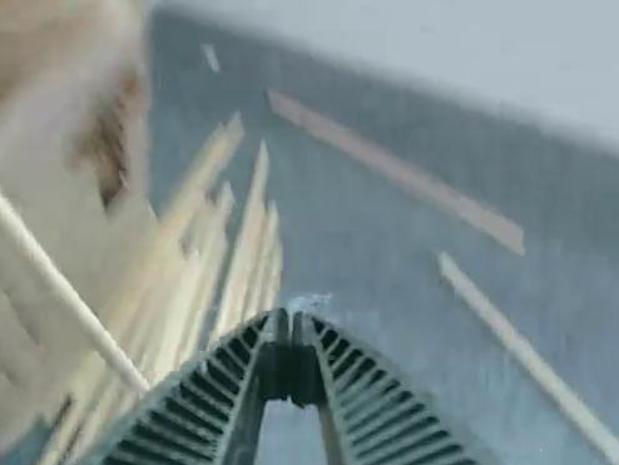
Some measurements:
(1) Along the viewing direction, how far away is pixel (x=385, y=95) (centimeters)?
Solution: The camera is 40.8 centimeters from pixel (x=385, y=95).
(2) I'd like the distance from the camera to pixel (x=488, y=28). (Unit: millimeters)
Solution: Approximately 392 millimeters.
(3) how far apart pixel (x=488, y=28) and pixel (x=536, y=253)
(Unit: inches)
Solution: My estimate is 6.5 inches.
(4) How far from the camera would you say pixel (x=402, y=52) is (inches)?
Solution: About 16.7 inches.
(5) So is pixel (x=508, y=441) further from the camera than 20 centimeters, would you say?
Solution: Yes
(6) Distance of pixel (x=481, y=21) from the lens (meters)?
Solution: Maybe 0.390 meters.
